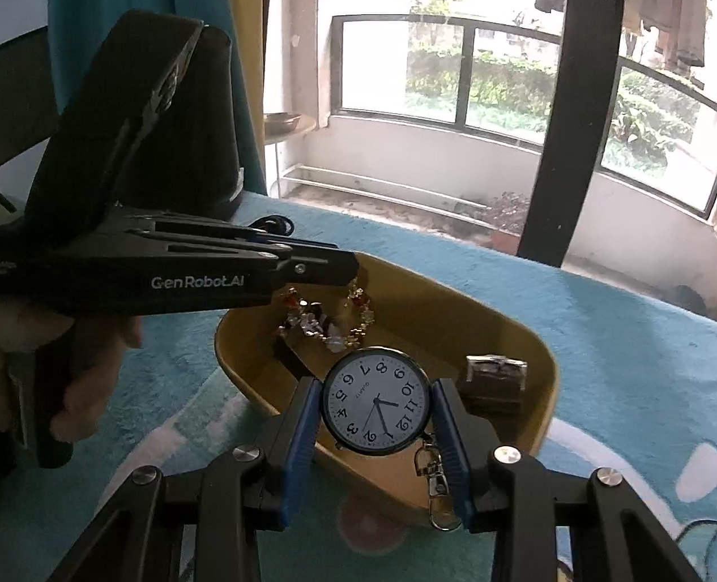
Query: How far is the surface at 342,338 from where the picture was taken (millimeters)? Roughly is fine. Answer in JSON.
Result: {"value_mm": 199}
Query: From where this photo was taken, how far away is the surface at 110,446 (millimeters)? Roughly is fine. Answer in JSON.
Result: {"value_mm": 161}
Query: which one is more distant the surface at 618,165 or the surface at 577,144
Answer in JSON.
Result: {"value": "surface at 618,165"}
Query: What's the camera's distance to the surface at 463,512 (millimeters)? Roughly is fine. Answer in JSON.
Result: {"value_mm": 65}
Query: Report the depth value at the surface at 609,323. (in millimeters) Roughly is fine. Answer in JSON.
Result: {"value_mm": 236}
